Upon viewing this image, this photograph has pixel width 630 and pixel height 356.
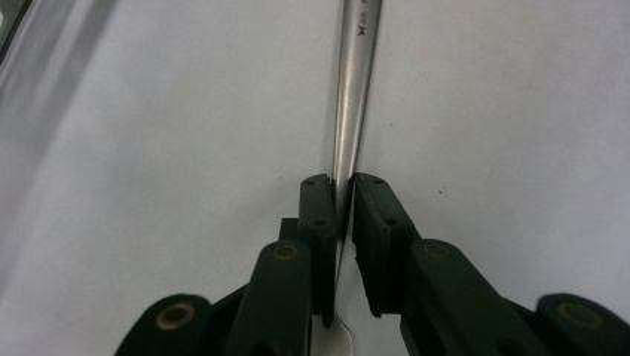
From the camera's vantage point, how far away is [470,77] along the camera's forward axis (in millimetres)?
111

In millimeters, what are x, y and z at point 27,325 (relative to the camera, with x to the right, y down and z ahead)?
(-98, 50, 110)

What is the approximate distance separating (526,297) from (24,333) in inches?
6.80

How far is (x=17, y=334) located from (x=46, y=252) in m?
0.029

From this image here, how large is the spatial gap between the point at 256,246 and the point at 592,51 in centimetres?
13.4

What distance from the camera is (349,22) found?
111 mm

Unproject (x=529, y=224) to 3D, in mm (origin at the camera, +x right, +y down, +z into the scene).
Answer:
(74, 16, 111)

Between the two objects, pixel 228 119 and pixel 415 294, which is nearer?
pixel 415 294

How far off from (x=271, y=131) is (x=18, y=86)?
89 millimetres

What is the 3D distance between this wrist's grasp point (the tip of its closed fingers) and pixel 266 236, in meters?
0.029

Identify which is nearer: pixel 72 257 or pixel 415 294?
pixel 415 294

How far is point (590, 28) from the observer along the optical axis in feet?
0.364

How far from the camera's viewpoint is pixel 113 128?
0.363 ft

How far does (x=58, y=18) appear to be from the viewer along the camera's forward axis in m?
0.111

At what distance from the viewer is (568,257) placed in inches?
4.36

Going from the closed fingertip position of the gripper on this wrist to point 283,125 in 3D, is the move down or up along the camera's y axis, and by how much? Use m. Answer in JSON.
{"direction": "up", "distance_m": 0.026}

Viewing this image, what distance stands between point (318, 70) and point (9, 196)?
11.5 cm

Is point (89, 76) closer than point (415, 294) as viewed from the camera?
No

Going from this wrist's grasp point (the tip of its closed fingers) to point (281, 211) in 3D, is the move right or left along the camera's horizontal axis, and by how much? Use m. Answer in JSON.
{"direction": "left", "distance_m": 0.021}

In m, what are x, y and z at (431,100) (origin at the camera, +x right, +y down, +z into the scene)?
(0.040, -0.027, 0.111)

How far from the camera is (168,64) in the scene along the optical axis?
11.1 centimetres

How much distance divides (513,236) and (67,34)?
169mm

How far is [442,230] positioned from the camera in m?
0.110

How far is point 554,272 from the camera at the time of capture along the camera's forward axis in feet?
0.363

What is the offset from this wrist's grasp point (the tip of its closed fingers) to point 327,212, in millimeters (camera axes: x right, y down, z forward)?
(-7, 1, -35)
